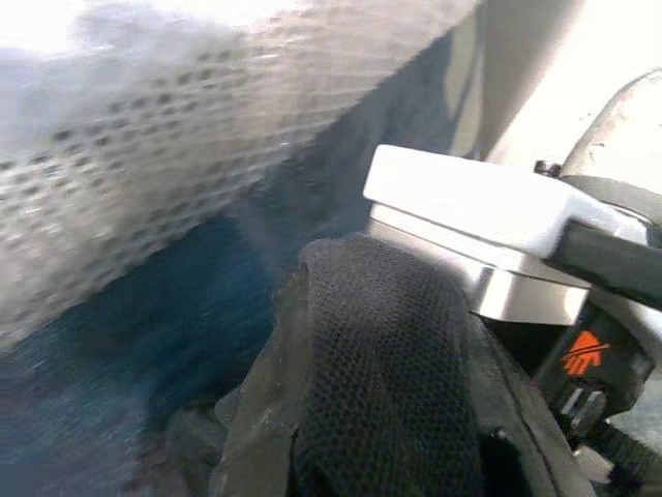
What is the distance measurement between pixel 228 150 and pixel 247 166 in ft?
0.053

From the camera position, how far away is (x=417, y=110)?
278 mm

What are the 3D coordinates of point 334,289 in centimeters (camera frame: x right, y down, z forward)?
(0.0, 0.7, 7.0)

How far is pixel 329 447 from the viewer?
0.179 ft

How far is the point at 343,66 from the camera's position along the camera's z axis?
177mm

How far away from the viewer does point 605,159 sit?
0.433ft

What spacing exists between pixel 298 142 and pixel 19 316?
0.398ft

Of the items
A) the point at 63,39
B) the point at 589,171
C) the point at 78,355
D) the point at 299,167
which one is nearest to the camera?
the point at 63,39

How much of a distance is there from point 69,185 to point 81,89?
0.096 feet

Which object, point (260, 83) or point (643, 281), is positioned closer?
point (643, 281)

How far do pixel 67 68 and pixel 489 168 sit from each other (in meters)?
0.094

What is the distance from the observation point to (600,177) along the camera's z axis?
12.5cm

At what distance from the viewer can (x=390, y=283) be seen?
2.76 inches

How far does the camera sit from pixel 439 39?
24.2 centimetres

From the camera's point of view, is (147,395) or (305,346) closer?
(305,346)

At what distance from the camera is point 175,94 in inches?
4.79

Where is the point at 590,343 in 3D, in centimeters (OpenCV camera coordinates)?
(6.5, 2.5, 10.7)
